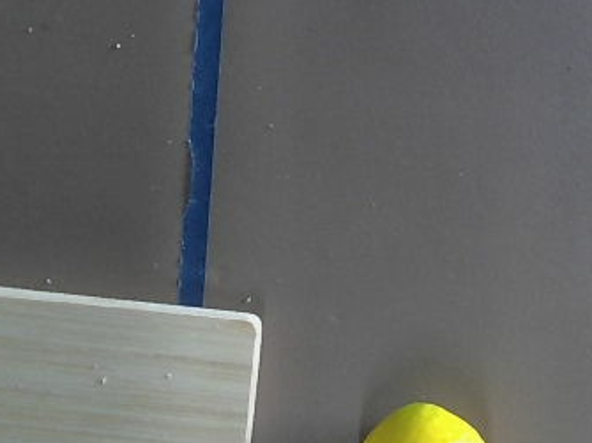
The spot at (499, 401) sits 32.2 cm from the camera.
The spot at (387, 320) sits 32.4 cm from the camera.
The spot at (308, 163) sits 32.5 cm from the camera.
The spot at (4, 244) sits 33.4 cm from the camera.
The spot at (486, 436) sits 32.3 cm from the camera.
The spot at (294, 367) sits 32.7 cm from the camera.
